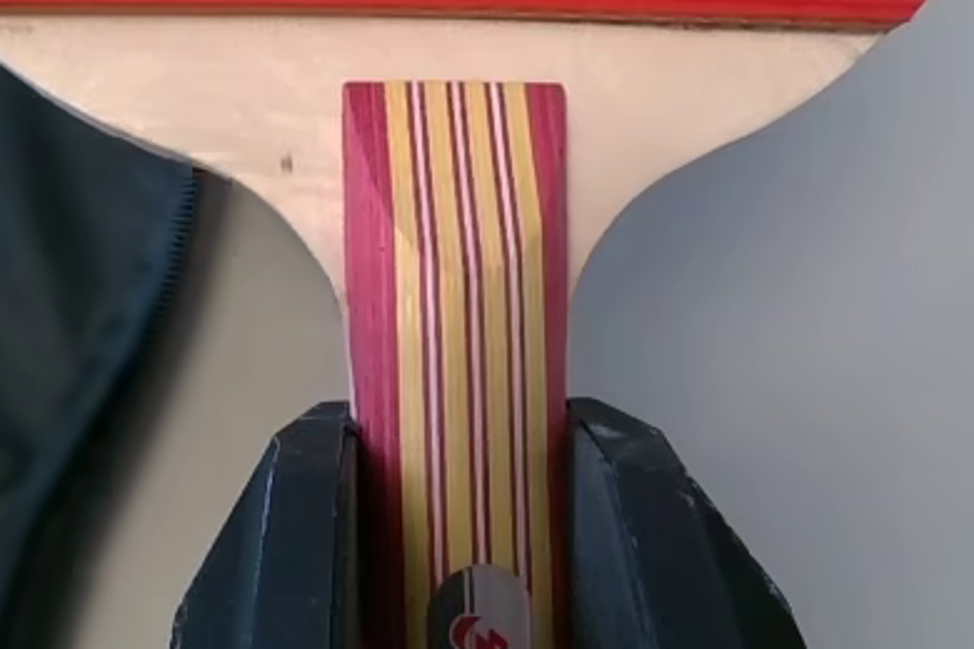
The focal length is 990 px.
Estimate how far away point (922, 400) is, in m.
0.209
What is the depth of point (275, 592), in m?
0.083
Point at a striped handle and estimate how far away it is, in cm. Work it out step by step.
Position in the image: (455, 163)
Endpoints: (367, 460), (559, 455)
Size in the image = sqrt((559 - 367)^2 + (460 - 455)^2) = 192 px
True size ≈ 2.1 cm
Distance = focal length * true size / size in the image = 990 * 2.1 / 192 = 10.8 cm
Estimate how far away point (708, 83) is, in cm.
11.2
